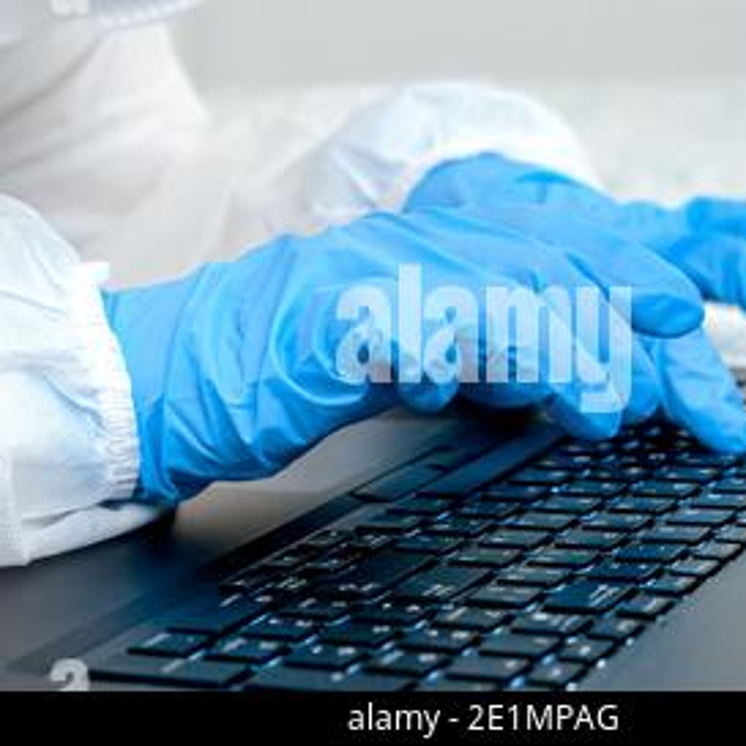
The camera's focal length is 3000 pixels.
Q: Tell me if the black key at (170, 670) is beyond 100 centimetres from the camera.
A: No
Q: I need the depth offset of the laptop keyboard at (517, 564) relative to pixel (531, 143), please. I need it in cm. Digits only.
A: -41
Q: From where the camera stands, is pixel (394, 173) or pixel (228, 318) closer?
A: pixel (228, 318)
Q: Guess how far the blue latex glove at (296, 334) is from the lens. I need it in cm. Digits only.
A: 93
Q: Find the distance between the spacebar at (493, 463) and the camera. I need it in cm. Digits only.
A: 97
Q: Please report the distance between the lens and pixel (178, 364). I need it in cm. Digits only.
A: 93
